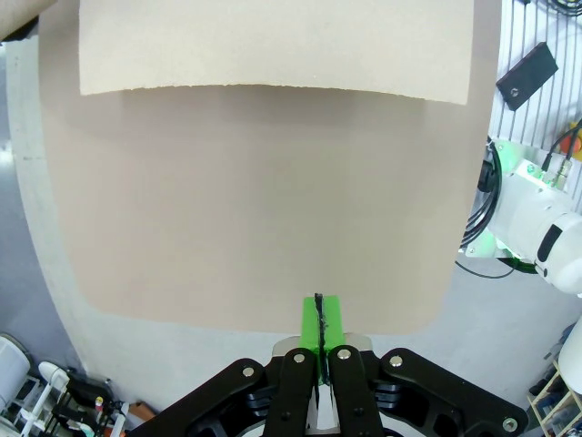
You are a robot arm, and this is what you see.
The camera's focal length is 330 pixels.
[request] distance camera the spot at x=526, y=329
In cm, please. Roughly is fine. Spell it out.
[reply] One hundred seventy-one centimetres.
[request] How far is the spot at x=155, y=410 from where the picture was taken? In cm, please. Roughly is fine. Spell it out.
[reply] Two hundred nine centimetres.
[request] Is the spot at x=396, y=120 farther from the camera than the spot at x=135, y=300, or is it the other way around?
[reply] The spot at x=135, y=300.
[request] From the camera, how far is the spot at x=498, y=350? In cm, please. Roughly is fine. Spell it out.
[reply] One hundred seventy-nine centimetres.
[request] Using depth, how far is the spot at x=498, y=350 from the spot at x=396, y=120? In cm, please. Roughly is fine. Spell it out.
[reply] Two hundred sixteen centimetres.
